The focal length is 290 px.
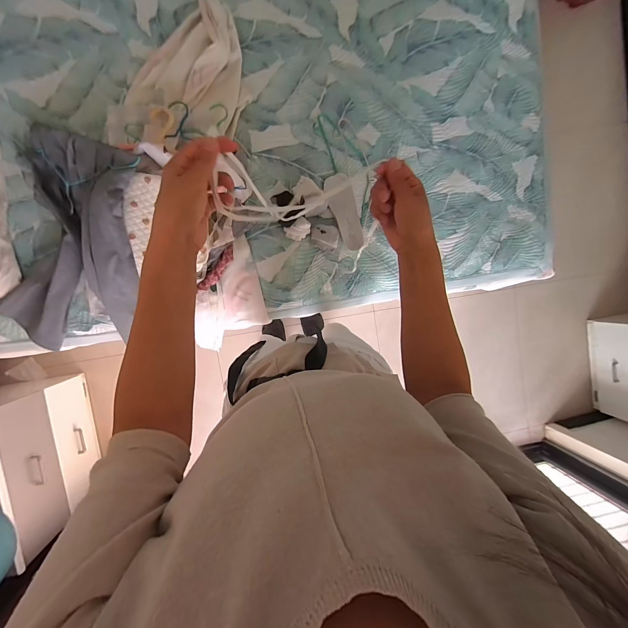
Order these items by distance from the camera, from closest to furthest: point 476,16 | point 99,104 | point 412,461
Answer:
point 412,461
point 99,104
point 476,16

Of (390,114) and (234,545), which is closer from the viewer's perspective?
(234,545)

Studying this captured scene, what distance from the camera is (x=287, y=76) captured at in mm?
905

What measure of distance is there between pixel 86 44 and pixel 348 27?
79.2 cm

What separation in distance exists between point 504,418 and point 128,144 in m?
1.986

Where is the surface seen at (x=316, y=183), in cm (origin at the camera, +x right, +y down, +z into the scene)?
(0.8, -42.6, 93.0)

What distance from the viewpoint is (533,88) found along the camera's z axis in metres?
1.015

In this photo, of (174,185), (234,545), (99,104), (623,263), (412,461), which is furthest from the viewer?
(623,263)

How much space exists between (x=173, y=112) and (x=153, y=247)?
2.405 feet

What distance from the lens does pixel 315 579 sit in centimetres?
15.7

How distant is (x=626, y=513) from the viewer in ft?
3.881

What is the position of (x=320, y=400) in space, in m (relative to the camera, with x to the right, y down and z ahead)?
(0.006, 0.077, 0.254)

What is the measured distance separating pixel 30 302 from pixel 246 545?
1.059 metres

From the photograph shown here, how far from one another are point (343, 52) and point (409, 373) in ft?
3.511

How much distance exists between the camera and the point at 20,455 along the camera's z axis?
3.110 ft

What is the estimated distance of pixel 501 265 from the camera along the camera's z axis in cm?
103.2

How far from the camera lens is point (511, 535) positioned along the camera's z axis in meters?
0.172

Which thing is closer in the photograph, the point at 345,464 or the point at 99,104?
the point at 345,464

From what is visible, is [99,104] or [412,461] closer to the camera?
[412,461]

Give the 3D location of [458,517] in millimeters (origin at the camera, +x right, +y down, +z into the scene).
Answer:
(94, 133, 186)

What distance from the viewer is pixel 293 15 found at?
89.5cm

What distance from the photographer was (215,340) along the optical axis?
100.4 centimetres

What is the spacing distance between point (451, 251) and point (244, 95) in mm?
839
